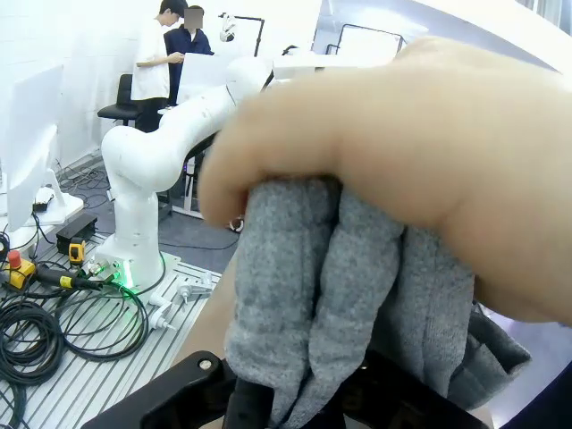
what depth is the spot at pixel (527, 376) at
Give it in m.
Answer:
1.53m
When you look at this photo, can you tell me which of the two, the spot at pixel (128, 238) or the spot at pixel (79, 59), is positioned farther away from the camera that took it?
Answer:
The spot at pixel (79, 59)
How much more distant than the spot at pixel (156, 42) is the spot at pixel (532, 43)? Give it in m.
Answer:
0.44m
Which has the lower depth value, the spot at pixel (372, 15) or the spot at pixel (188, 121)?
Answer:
The spot at pixel (188, 121)
